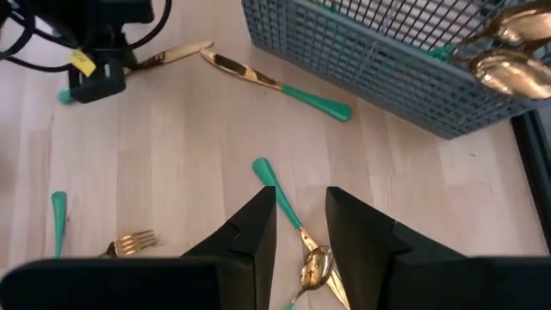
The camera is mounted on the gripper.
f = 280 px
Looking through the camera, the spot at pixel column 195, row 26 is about 0.416 m away.
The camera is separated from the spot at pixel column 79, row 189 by 0.372 m.
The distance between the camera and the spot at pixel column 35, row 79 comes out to 0.411 m.
